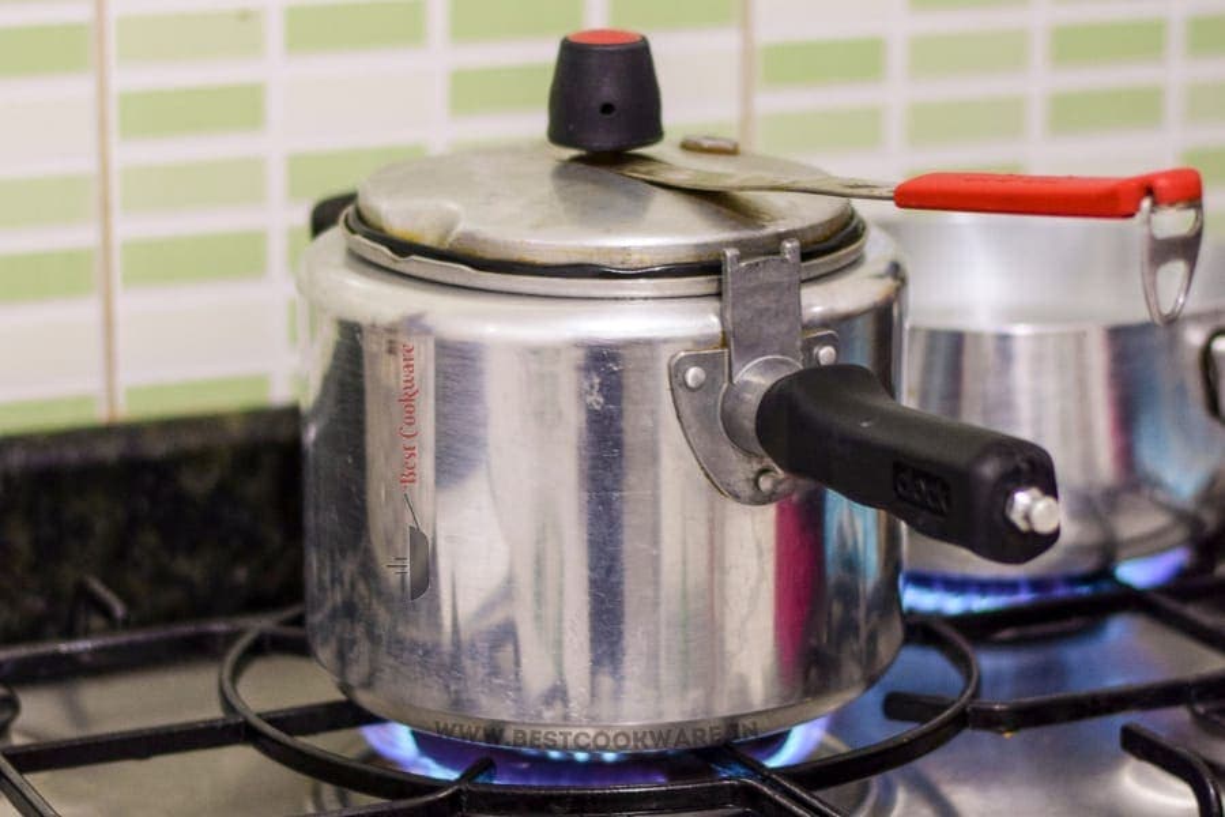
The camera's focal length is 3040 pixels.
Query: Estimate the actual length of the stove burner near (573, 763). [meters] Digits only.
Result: 0.167
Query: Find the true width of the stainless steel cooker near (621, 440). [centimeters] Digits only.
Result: 22.0
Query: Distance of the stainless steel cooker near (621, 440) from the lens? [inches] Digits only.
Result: 41.6
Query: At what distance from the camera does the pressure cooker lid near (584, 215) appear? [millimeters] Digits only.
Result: 1081
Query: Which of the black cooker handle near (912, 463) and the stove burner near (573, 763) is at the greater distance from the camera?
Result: stove burner
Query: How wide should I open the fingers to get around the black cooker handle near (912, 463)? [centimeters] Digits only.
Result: 3.4
